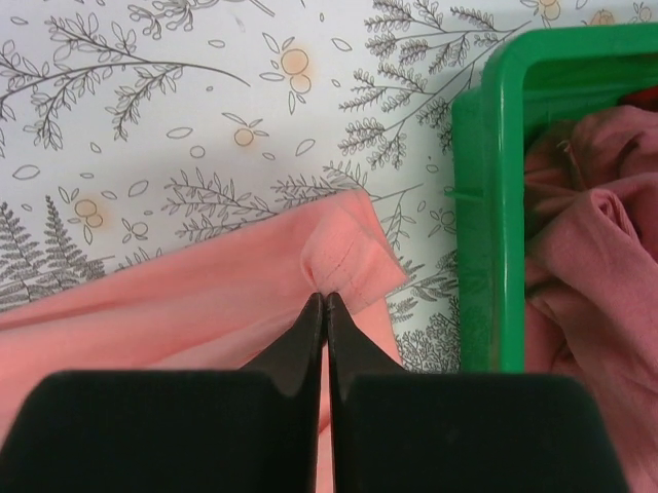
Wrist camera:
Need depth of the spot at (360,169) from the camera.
206 millimeters
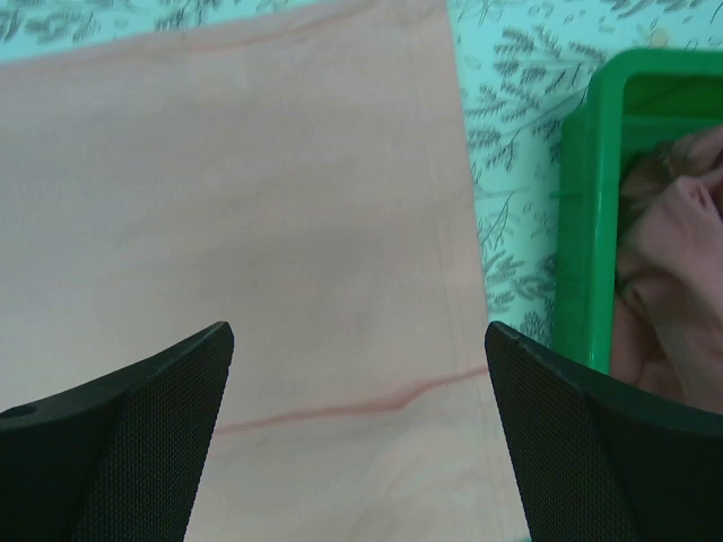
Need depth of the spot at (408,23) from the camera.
249 millimeters
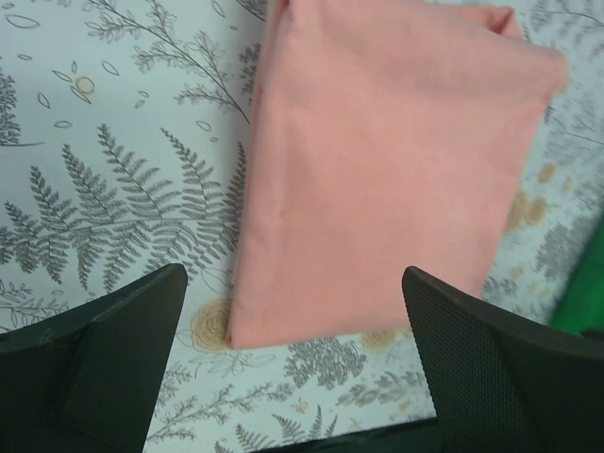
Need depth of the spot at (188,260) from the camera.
224 millimeters
